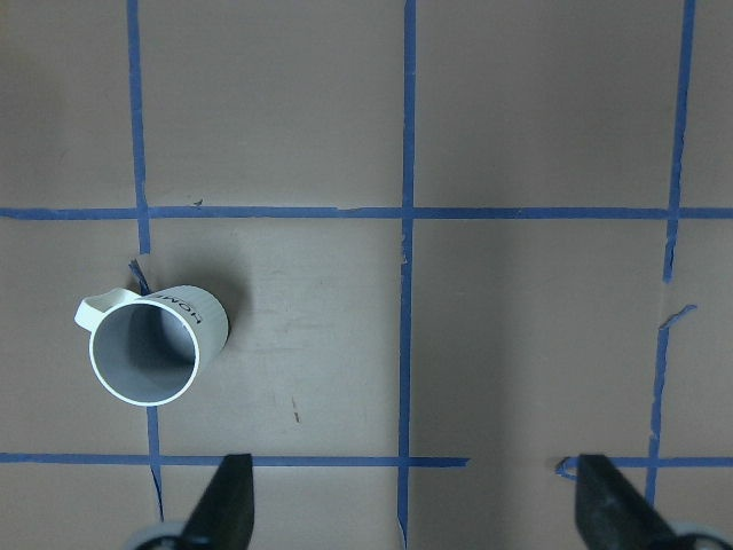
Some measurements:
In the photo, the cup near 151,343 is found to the left of the gripper.
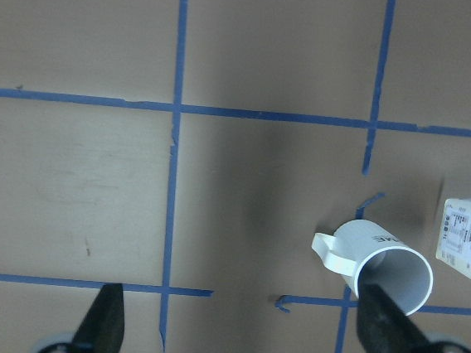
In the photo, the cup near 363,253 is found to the right of the gripper.
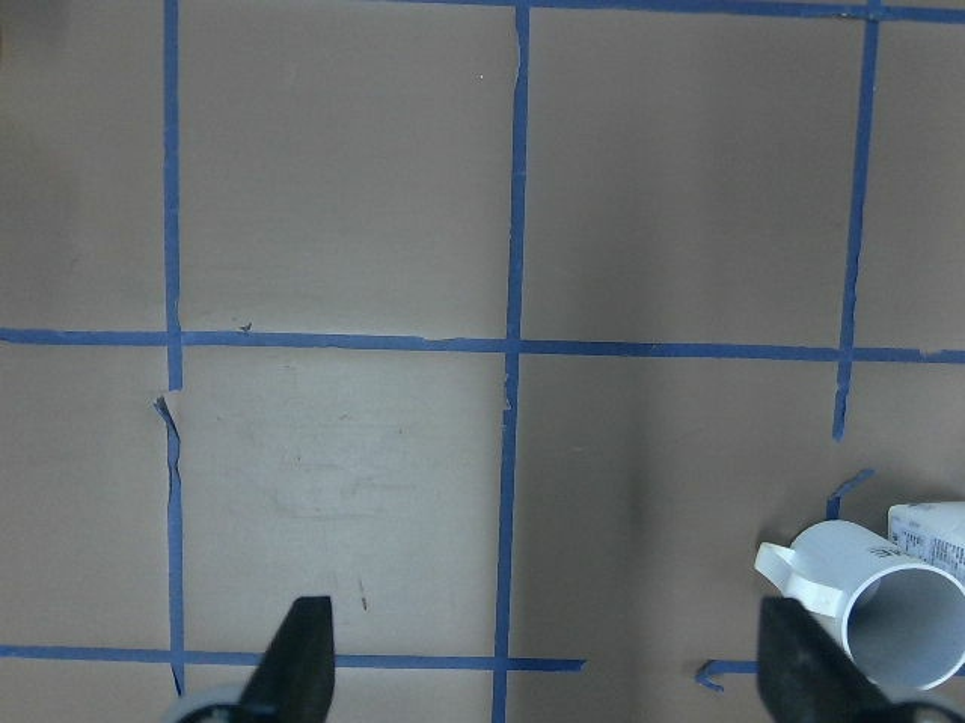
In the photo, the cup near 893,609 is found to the right of the gripper.
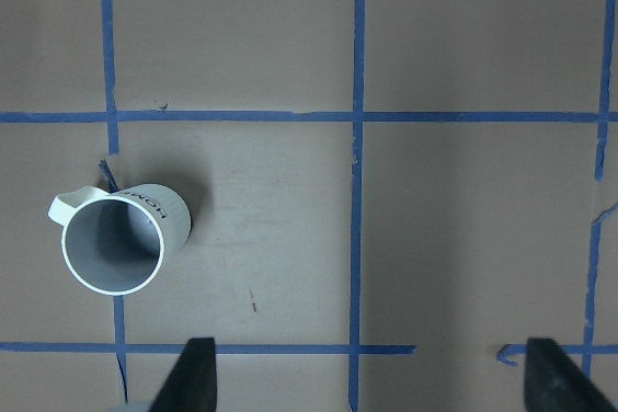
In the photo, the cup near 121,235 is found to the left of the gripper.
